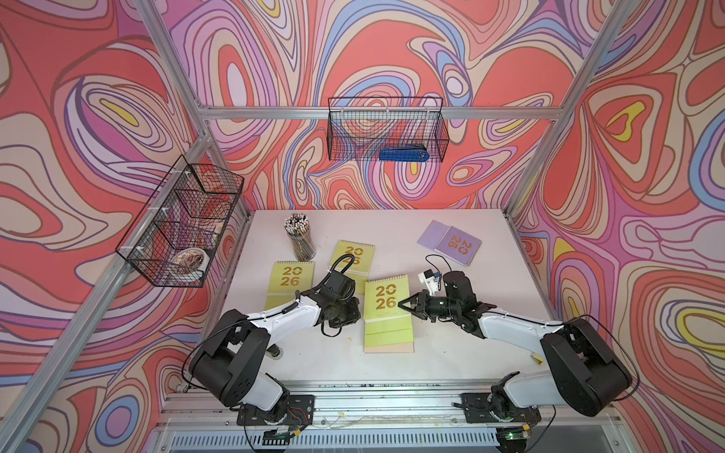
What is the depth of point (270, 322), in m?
0.503
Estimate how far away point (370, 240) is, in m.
1.116
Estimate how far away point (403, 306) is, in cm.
82.8
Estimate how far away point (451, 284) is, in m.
0.708
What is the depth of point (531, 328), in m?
0.523
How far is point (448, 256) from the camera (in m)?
1.068
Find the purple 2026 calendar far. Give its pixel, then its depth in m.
(450, 241), 1.102 m
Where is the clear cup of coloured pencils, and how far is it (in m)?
(297, 225), 0.927 m
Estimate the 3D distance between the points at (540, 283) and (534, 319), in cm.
61.2
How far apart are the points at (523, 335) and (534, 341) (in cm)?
2.6
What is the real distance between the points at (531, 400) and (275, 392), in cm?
55.5
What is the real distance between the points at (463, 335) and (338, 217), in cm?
69.8
